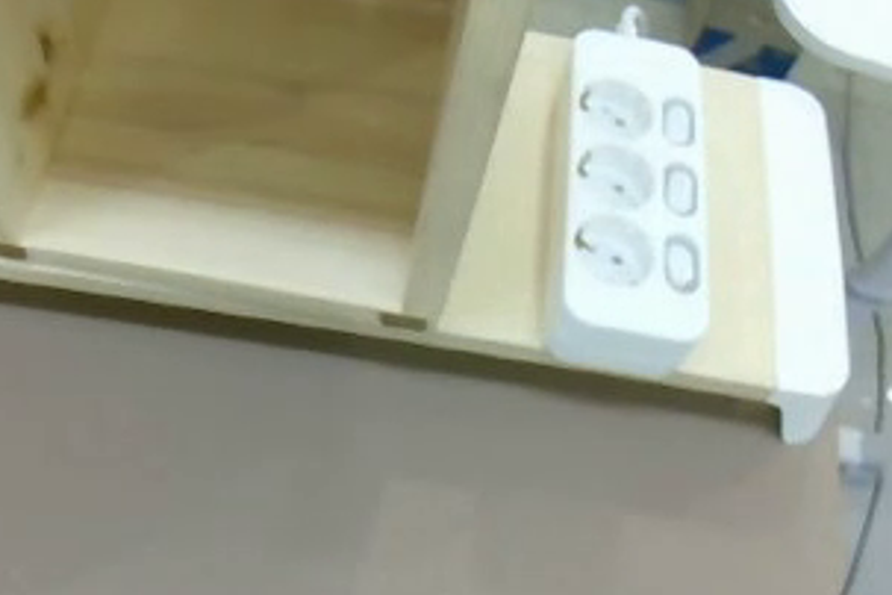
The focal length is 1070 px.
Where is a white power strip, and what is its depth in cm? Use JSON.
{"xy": [628, 298], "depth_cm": 45.9}
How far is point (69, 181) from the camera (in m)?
0.488
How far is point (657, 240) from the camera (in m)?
0.473
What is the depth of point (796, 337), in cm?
50.4
